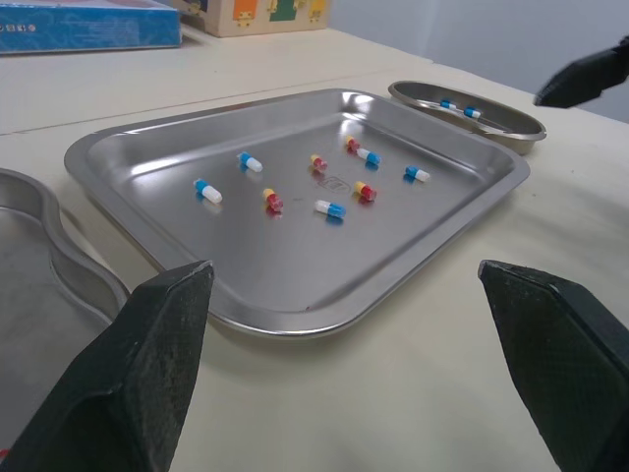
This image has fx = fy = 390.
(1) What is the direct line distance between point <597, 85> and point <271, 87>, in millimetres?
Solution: 321 millimetres.
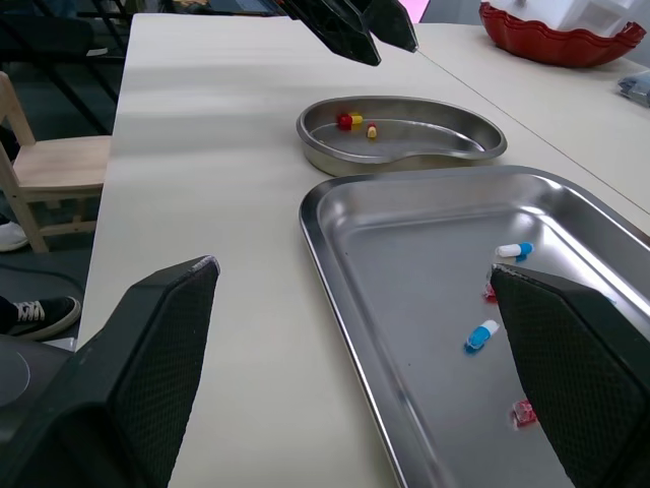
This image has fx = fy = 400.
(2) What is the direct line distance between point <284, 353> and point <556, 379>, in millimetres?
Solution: 128 millimetres.
